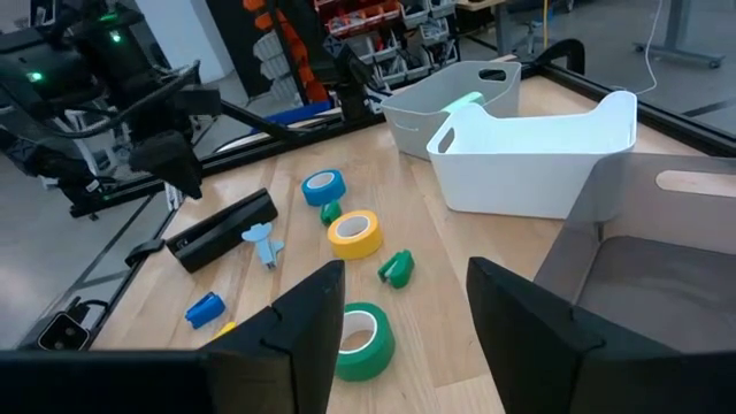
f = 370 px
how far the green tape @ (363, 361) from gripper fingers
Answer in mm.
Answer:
~200 millimetres.
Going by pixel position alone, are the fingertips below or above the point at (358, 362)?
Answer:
Above.
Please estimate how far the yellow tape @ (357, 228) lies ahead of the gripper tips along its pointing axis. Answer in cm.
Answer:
~32 centimetres.
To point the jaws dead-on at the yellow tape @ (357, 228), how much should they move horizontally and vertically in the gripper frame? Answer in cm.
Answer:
Left: 3 centimetres; down: 12 centimetres.
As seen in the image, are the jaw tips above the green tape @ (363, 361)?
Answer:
Yes.
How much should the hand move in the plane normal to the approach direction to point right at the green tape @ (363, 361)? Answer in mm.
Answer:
Left: 16 millimetres; down: 152 millimetres.
